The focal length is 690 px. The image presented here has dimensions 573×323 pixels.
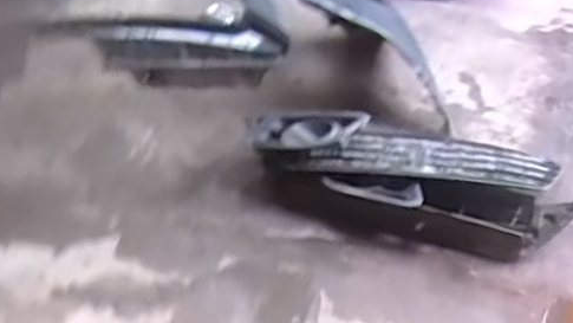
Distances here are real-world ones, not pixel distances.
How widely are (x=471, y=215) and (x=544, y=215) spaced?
6.93 inches

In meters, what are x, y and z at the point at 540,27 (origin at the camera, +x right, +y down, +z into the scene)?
(0.820, -0.436, 2.130)

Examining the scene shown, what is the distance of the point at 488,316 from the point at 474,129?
541mm

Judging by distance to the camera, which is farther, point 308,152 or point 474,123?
point 474,123

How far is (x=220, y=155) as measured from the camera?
2.063 m

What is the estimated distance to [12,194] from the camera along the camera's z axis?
1927 millimetres

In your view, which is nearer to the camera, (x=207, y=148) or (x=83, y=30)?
(x=83, y=30)

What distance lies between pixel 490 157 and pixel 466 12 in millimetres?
665

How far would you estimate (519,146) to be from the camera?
1.800 m

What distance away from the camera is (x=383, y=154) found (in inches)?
66.39

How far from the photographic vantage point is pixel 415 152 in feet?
5.541

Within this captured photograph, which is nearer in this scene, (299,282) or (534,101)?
(299,282)

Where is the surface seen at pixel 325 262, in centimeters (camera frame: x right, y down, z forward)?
(9.7, 24.1, 165.7)

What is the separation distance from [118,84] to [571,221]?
1216 mm

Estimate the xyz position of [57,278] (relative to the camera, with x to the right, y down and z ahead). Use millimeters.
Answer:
(-523, 277, 1760)

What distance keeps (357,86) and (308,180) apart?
62.7cm

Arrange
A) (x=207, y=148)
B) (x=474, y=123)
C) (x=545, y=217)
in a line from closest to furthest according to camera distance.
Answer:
1. (x=545, y=217)
2. (x=474, y=123)
3. (x=207, y=148)

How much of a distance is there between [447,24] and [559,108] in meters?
0.465

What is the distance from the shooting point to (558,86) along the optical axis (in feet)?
6.357

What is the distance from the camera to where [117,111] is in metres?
1.967

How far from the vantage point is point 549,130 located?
1880 millimetres

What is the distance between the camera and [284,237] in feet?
5.632

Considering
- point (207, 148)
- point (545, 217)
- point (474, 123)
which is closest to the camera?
point (545, 217)
